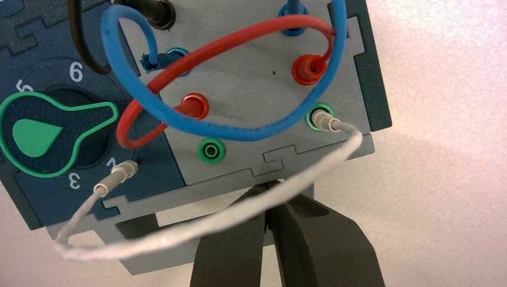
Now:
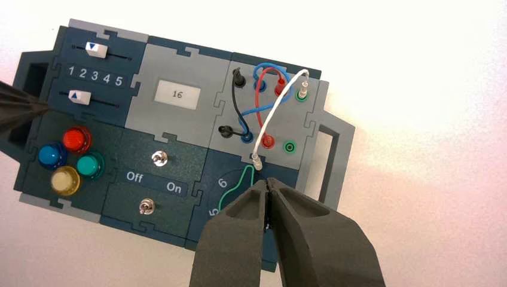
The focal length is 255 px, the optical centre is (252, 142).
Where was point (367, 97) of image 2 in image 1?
out of view
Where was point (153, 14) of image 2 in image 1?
out of view
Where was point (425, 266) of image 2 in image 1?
out of view
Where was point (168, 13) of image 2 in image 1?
out of view
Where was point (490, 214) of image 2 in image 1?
out of view
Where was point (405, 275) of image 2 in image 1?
out of view
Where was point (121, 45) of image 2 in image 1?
out of view
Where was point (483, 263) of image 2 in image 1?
out of view
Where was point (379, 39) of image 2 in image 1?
out of view
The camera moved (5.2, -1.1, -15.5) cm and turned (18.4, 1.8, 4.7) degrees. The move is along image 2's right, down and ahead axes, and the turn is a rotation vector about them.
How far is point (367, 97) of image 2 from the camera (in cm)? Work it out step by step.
Match in image 1: out of view, so can't triangulate
Depth ≈ 35.9 cm
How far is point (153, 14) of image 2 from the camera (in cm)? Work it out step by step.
Match in image 1: out of view, so can't triangulate
Depth ≈ 38.6 cm
